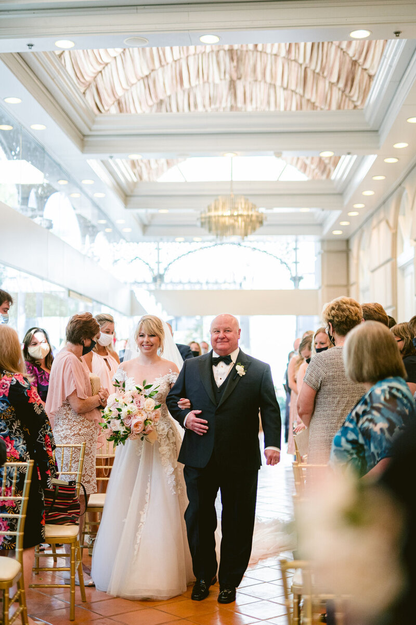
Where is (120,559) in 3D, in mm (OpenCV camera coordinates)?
(-592, 1668, 4473)

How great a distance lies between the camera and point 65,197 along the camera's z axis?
1087 centimetres

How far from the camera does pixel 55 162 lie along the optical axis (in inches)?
401

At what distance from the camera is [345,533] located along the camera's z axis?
145cm

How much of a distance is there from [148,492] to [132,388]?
0.74 m

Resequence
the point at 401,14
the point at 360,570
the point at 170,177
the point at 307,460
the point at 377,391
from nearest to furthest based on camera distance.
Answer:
1. the point at 360,570
2. the point at 377,391
3. the point at 307,460
4. the point at 401,14
5. the point at 170,177

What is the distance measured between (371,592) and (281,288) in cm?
1565

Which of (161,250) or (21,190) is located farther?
(161,250)

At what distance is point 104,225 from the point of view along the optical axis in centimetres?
1396

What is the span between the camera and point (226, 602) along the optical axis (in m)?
4.32

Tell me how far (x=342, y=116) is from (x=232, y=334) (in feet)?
19.0

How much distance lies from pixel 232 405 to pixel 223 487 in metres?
0.54

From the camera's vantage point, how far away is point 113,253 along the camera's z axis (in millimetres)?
14906

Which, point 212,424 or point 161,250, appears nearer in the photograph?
point 212,424

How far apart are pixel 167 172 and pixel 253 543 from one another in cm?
883

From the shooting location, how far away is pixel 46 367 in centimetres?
636

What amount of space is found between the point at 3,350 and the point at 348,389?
1.94 metres

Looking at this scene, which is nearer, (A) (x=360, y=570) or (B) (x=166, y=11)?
(A) (x=360, y=570)

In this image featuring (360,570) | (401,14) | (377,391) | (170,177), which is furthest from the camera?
(170,177)

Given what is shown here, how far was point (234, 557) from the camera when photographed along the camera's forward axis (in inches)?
171

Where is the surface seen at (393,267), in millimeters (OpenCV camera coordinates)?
(3227, -781, 11484)

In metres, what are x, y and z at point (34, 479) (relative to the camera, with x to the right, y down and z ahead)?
(-0.95, 0.91, 3.62)

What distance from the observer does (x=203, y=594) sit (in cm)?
439
